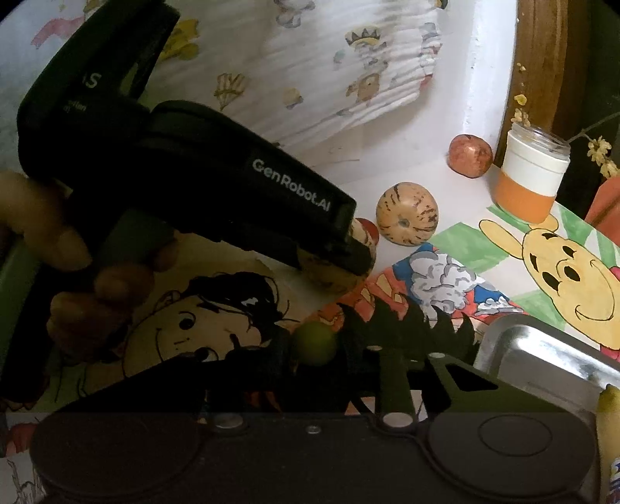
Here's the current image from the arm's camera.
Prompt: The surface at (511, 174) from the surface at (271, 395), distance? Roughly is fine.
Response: ~13 inches.

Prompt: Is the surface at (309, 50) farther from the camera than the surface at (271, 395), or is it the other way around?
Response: The surface at (309, 50).

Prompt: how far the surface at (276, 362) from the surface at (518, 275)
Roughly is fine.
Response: ~9 inches.

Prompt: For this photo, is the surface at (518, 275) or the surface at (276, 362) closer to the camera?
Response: The surface at (276, 362).

